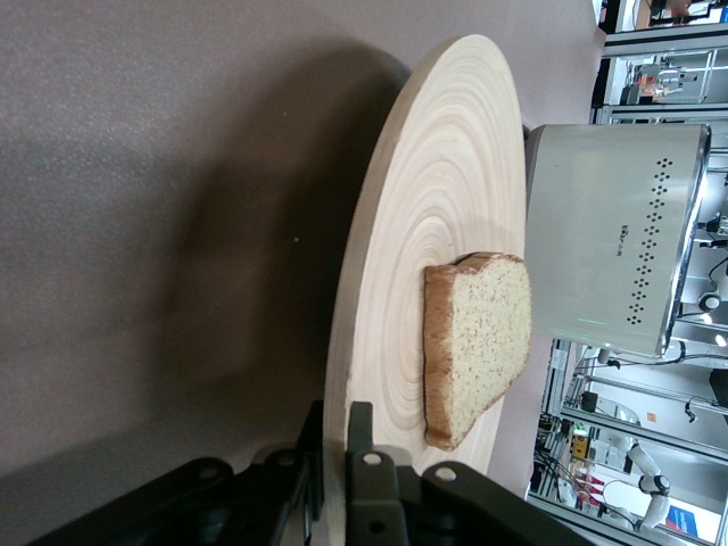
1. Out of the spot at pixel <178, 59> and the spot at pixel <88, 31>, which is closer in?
The spot at pixel <88, 31>.
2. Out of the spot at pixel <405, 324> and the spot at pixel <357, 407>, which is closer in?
The spot at pixel <357, 407>.
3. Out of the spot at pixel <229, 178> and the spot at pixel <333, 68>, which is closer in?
The spot at pixel <229, 178>.
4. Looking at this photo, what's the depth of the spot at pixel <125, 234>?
120 mm.
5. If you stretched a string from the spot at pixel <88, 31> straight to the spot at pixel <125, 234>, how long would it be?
50 mm.
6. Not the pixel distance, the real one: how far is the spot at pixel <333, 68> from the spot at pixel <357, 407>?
139 mm.
